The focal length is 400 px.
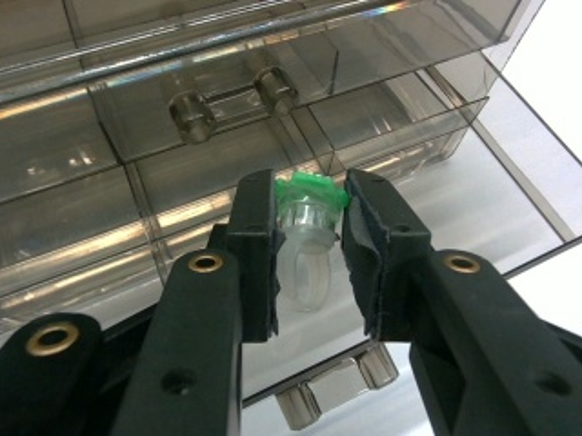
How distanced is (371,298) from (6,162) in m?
0.097

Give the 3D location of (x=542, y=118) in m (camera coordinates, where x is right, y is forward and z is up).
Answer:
(0.148, 0.235, 0.059)

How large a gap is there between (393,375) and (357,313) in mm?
59

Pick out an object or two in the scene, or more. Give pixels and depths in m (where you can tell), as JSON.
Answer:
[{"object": "upright green-capped vial", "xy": [308, 246]}, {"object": "open drawer", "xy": [479, 182], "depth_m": 0.209}]

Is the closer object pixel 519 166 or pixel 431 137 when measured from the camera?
pixel 431 137

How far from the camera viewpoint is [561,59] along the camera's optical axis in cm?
26.3

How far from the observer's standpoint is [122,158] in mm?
115

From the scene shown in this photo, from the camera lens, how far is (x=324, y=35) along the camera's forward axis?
0.113m

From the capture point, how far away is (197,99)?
10.7 cm

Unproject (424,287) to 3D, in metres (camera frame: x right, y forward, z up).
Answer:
(0.025, 0.075, -0.013)

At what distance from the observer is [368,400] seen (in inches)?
6.05

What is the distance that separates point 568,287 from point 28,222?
0.254m

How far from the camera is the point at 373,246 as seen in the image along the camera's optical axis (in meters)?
0.084

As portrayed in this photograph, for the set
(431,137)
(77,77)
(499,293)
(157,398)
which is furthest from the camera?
(431,137)

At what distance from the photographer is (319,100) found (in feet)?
0.441

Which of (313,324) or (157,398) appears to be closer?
(157,398)

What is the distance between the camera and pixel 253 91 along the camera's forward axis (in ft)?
0.371

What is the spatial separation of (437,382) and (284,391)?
0.054 meters
